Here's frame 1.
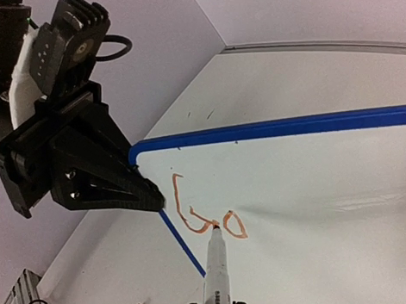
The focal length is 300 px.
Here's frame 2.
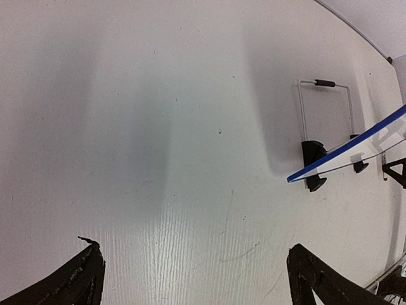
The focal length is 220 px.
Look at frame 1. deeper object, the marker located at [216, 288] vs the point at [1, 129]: The point at [1, 129].
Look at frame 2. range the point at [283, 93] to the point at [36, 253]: 38.4 centimeters.
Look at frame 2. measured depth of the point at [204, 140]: 24.8 centimeters.
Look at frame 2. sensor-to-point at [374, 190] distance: 37.9 centimeters.
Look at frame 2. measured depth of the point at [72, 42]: 20.7 centimeters.
